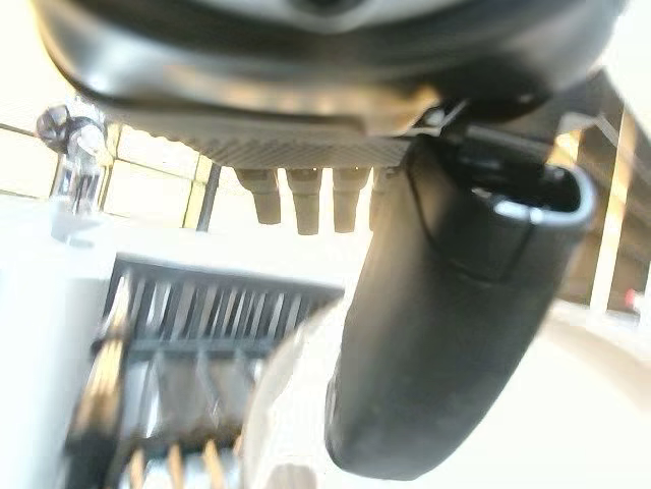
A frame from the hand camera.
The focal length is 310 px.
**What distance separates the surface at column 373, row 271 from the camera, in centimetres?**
roughly 6.4 centimeters

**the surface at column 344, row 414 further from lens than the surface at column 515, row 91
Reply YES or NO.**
YES

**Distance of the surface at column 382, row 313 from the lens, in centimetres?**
roughly 6.3 centimeters

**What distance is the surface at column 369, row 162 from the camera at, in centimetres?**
roughly 7.4 centimeters

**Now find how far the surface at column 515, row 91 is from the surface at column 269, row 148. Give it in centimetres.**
roughly 4.7 centimeters

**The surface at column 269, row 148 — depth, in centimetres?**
roughly 6.9 centimeters

